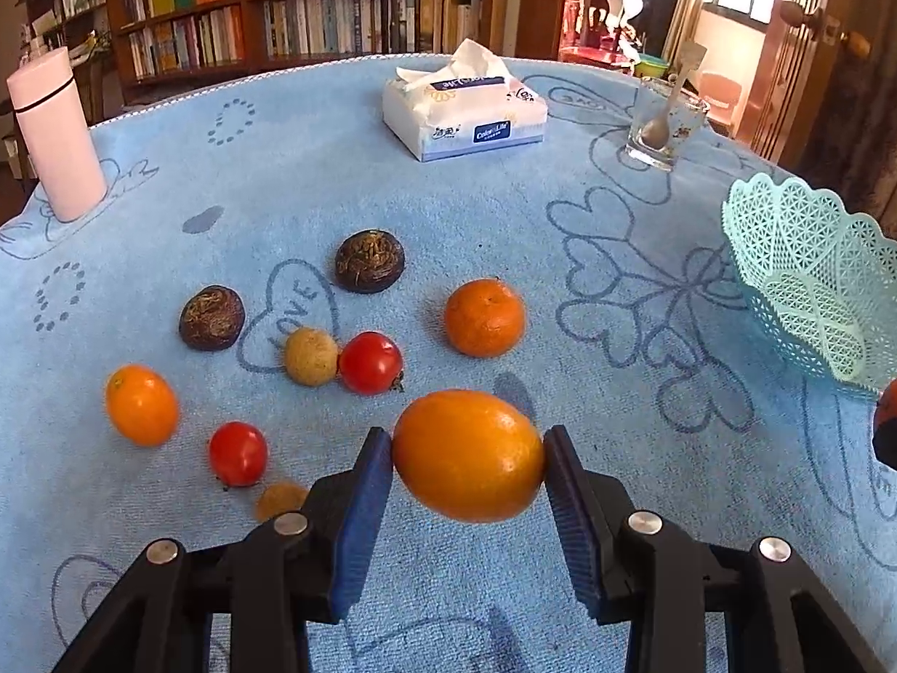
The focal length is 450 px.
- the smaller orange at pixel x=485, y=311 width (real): 4 cm
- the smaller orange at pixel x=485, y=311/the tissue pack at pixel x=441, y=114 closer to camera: the smaller orange
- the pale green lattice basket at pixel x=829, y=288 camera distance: 28 cm
